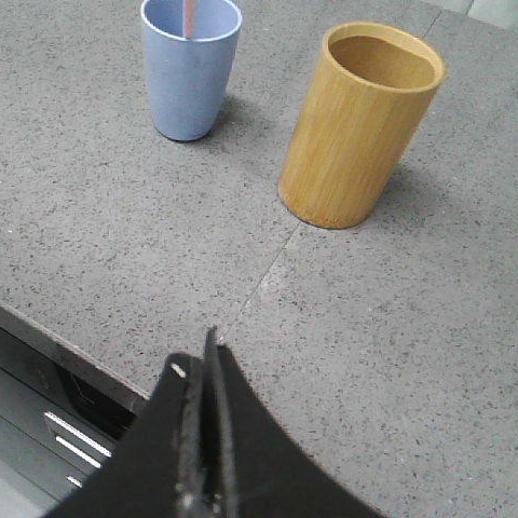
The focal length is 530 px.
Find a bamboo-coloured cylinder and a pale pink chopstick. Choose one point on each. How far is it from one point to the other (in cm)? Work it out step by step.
Bamboo-coloured cylinder: pixel (365, 64), depth ≈ 39.1 cm
Pale pink chopstick: pixel (188, 29), depth ≈ 37.9 cm
Offset in the image plane ≈ 13.1 cm
Depth offset = 39.1 − 37.9 = 1.2 cm
Total distance = √(offset in the image plane² + depth offset²) = √(13.1² + 1.2²) = 13.2 cm
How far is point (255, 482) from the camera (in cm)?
6.7
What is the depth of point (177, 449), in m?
0.077
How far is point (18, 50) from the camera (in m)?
0.544
